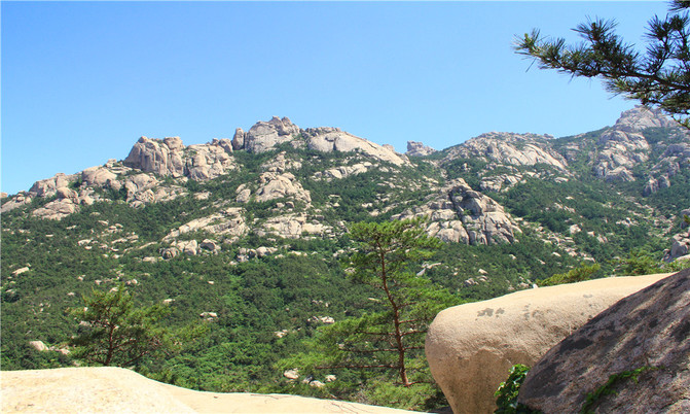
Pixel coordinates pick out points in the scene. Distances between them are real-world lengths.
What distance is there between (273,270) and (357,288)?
16.7 metres

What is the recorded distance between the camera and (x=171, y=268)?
210ft

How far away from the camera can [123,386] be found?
383cm

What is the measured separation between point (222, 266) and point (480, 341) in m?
65.2

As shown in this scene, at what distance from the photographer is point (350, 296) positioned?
56.4 m

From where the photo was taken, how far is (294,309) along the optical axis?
5341 centimetres

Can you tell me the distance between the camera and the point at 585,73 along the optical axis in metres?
6.02

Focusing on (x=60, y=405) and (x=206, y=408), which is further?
(x=206, y=408)

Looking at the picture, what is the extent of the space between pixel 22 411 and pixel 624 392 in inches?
210

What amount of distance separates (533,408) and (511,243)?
227 ft

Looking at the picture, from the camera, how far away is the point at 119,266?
64.3 m

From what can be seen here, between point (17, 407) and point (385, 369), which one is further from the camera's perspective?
point (385, 369)

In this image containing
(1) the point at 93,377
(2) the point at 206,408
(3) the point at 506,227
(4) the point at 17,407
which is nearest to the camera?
(4) the point at 17,407

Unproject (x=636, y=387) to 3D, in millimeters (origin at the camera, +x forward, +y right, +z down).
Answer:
(3143, 2619, 1624)

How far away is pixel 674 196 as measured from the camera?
7856cm

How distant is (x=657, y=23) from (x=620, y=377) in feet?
18.5

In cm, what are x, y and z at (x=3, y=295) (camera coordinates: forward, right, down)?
(5381, -5262, 1355)

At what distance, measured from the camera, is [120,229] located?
76688 millimetres

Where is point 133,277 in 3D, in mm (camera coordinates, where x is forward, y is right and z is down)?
(59750, -36251, 12054)

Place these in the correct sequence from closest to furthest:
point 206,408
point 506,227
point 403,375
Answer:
point 206,408
point 403,375
point 506,227

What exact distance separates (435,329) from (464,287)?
48.4 metres

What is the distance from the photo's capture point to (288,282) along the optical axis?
60562 mm
